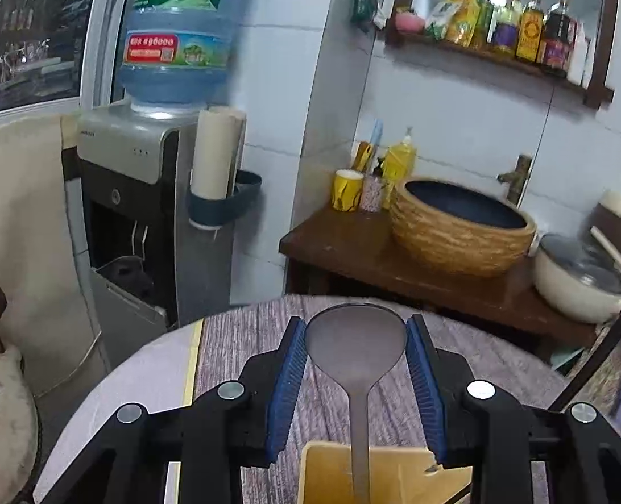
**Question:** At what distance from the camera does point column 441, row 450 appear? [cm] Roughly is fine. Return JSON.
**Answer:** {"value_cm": 6}

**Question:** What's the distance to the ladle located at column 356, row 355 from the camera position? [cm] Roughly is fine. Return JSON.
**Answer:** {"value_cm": 11}

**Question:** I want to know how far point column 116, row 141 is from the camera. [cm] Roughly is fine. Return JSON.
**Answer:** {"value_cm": 60}

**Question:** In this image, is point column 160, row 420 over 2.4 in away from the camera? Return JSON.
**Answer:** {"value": true}

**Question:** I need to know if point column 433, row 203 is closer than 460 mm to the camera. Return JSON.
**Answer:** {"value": false}

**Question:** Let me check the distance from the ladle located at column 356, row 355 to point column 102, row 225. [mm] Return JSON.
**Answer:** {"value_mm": 862}

